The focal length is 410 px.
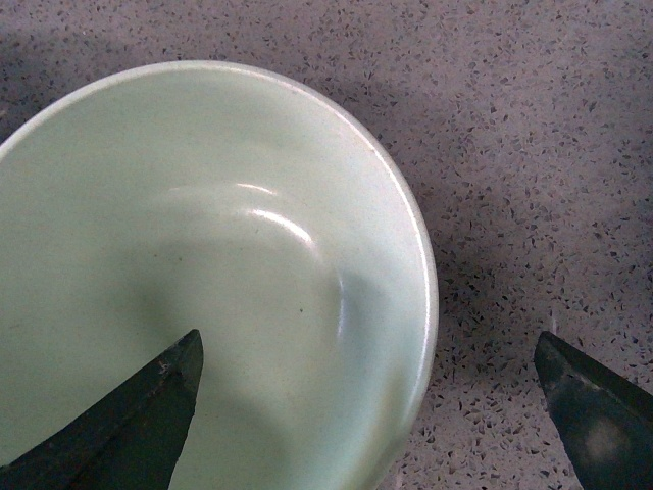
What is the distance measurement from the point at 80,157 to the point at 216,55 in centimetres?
8.4

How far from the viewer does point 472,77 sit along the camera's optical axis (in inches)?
6.37

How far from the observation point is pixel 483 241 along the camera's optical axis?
0.487ft

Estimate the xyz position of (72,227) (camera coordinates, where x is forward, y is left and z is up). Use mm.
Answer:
(124, 78, 7)

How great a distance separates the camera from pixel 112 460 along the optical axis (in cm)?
6.6

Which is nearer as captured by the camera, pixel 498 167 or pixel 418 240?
pixel 418 240

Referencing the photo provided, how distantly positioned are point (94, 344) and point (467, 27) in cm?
18.7

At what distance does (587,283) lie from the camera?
0.143 m

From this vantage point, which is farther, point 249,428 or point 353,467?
point 249,428

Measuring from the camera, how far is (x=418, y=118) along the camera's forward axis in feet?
0.523

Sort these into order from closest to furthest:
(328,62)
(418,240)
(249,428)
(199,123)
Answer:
1. (418,240)
2. (199,123)
3. (249,428)
4. (328,62)

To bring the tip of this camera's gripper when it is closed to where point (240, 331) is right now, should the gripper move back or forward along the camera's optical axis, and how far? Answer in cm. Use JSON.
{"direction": "forward", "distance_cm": 4.5}

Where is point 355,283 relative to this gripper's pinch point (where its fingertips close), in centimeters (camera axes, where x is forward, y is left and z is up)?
(4.1, -0.2, 1.1)

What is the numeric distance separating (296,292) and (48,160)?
8.5 centimetres

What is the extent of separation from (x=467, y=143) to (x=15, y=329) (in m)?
0.162

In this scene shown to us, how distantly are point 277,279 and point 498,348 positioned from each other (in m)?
0.082

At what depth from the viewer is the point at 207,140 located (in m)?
0.125

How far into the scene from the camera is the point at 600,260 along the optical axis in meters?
0.144

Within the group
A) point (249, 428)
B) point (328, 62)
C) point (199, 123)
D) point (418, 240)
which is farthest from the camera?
point (328, 62)

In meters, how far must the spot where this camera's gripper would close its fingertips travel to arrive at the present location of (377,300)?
0.028

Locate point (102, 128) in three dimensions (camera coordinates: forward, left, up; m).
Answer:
(0.109, 0.061, 0.033)

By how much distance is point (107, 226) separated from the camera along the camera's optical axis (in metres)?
0.133

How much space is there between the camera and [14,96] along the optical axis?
0.563ft

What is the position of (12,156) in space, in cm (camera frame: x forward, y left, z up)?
(10.2, 7.9, 2.4)

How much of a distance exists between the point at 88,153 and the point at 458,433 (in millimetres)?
144

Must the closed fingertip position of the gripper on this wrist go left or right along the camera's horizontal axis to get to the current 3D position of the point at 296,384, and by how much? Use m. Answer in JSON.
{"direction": "left", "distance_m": 0.018}

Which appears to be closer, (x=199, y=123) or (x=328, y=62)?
(x=199, y=123)
